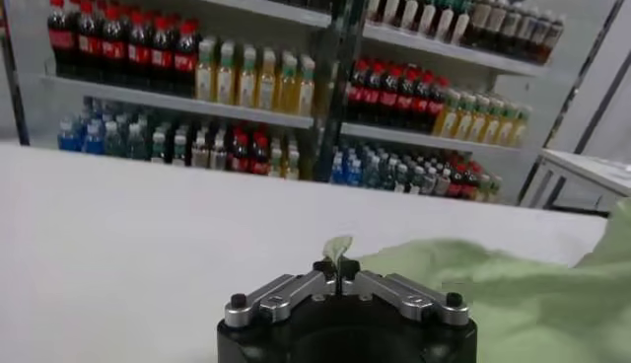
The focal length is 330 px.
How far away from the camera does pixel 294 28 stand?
1340 mm

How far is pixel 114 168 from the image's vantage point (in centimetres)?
46.2

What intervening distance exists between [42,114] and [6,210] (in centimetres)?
107.6

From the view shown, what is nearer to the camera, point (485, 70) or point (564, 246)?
point (564, 246)

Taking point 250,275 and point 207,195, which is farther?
point 207,195

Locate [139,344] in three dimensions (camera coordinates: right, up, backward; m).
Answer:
(-0.135, -0.121, -0.247)

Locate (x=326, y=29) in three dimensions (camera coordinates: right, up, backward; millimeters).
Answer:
(40, 570, -1173)

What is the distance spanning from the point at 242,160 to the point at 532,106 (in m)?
1.288

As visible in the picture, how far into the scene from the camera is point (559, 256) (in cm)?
51.4

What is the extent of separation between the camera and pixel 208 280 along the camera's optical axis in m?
0.319

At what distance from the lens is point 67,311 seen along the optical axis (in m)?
0.259

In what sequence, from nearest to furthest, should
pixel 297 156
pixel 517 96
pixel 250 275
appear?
pixel 250 275, pixel 297 156, pixel 517 96

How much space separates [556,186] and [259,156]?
2.238 meters

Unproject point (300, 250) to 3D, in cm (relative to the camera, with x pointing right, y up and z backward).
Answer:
(-1.9, -7.6, -39.2)

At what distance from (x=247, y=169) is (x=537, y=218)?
96.7cm

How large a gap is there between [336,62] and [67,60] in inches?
33.97

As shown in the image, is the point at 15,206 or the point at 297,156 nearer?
the point at 15,206

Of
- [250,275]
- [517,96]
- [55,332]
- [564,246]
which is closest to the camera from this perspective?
[55,332]

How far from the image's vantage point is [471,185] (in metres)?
1.490

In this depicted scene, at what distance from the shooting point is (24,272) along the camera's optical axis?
0.923 ft

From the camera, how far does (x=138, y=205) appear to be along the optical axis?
39.9 centimetres

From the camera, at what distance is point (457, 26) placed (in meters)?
1.225

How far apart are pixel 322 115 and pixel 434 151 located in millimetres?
727
